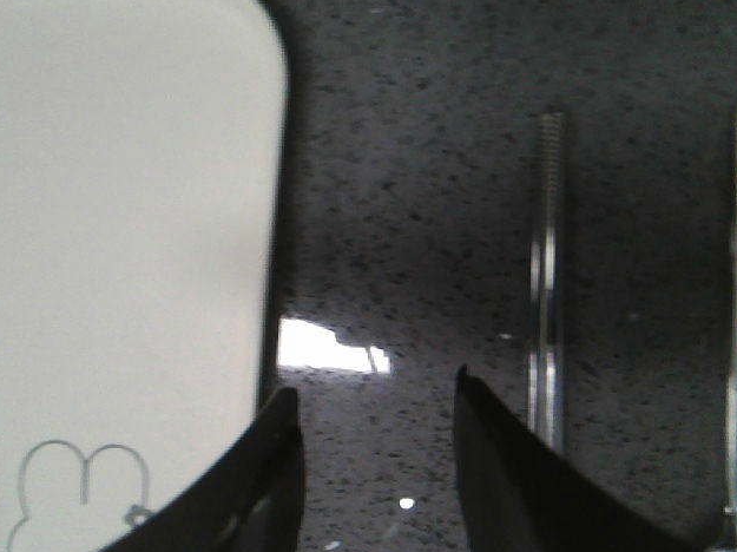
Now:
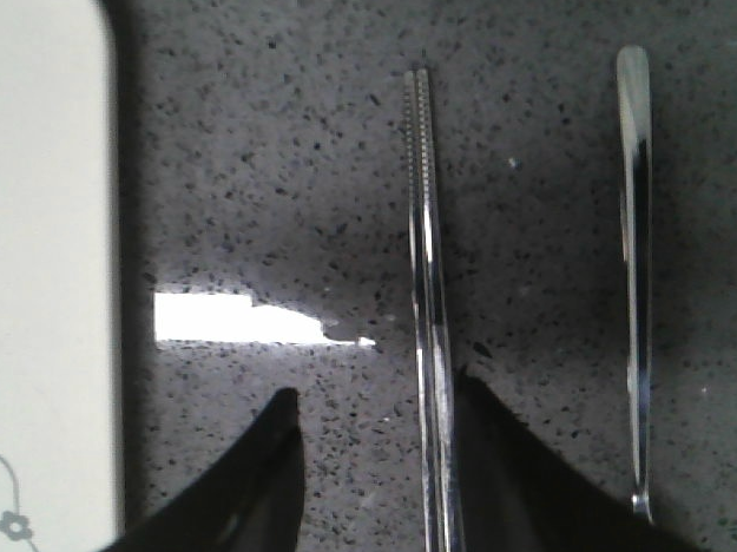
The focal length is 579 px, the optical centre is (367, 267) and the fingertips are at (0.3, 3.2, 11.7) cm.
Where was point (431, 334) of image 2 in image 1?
[544, 353]
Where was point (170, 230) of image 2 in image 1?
[311, 249]
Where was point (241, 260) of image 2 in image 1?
[372, 278]
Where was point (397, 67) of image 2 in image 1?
[534, 110]
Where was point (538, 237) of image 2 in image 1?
[650, 268]
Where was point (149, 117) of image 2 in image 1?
[303, 147]
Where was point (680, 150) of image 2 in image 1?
out of view
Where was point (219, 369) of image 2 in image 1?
[344, 377]
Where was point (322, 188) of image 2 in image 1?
[454, 215]
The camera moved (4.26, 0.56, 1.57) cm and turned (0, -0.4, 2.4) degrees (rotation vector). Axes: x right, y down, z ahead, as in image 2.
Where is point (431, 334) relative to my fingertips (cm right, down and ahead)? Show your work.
Same point in image 1: (544, 353)
Lens distortion: small
With the camera's turn undone = (544, 353) rotated by (0, 0.4, -2.4) degrees = (552, 346)
Disparity in x = 552 − 431 = 121 px
Pixels from centre = 552 − 367 = 185 px
Depth = (focal length × move right − pixels from centre × move ahead) ÷ disparity = (579 × 4.26 − 185 × 1.57) ÷ 121 = (2466.54 − 290.45) ÷ 121 = 2176.09 ÷ 121 = 18.0 cm
Right of the camera = (x − centre x) × depth ÷ focal length = (431 − 367) × 18.0 ÷ 579 = 2.0 cm
Down from the camera = (y − centre y) × depth ÷ focal length = (334 − 267) × 18.0 ÷ 579 = 2.1 cm
Offset = (right, down, depth) − fingertips = (2.0, 2.1, 18.0) − (0.3, 3.2, 11.7) = (1.7, -1.1, 6.3) cm
Between the fingers? no
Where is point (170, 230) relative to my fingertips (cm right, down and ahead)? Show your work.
Same point in image 1: (311, 249)
Lens distortion: small
With the camera's turn undone = (311, 249) rotated by (0, 0.4, -2.4) degrees = (314, 251)
Disparity in x = 314 − 170 = 144 px
Pixels from centre = 314 − 367 = -53 px
Depth = (focal length × move right − pixels from centre × move ahead) ÷ disparity = (579 × 4.26 − (-53) × 1.57) ÷ 144 = (2466.54 − (-83.21)) ÷ 144 = 2549.75 ÷ 144 = 17.7 cm
Right of the camera = (x − centre x) × depth ÷ focal length = (170 − 367) × 17.7 ÷ 579 = -6.0 cm
Down from the camera = (y − centre y) × depth ÷ focal length = (230 − 267) × 17.7 ÷ 579 = -1.1 cm
Offset = (right, down, depth) − fingertips = (-6.0, -1.1, 17.7) − (0.3, 3.2, 11.7) = (-6.3, -4.3, 6.0) cm
Between the fingers? no
